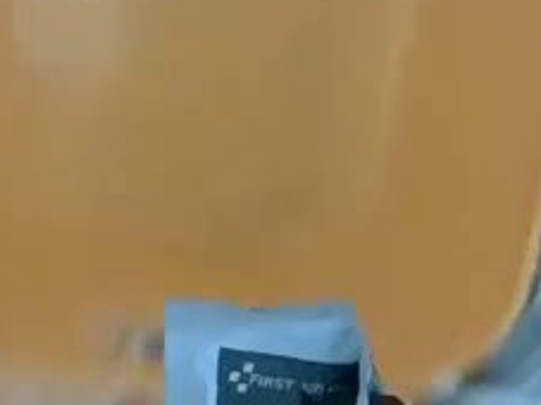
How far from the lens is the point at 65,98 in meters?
0.215

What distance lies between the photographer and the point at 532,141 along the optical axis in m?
0.165

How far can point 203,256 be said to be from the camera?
230 mm

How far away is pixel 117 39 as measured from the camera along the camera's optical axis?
213mm

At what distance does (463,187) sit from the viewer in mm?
196

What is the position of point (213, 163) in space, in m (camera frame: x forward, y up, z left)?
(0.225, 0.011, 0.016)

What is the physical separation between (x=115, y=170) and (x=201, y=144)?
25 mm

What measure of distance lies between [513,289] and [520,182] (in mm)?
23

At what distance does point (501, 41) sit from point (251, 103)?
0.239ft

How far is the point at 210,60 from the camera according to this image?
21.8 centimetres

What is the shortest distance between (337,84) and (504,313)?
87mm

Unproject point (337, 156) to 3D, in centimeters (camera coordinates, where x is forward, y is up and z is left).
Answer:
(22.9, 1.3, -2.0)

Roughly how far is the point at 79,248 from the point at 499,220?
0.115 meters

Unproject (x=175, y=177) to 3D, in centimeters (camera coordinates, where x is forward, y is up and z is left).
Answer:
(22.4, 0.7, 2.7)

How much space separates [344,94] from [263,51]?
0.026 metres

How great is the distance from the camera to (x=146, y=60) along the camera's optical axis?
215 millimetres

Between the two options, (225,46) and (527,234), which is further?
(225,46)

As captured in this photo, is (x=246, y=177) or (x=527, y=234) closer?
(x=527, y=234)

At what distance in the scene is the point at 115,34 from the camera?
21.3 centimetres

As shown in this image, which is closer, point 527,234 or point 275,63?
point 527,234

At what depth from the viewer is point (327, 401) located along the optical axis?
0.104 meters
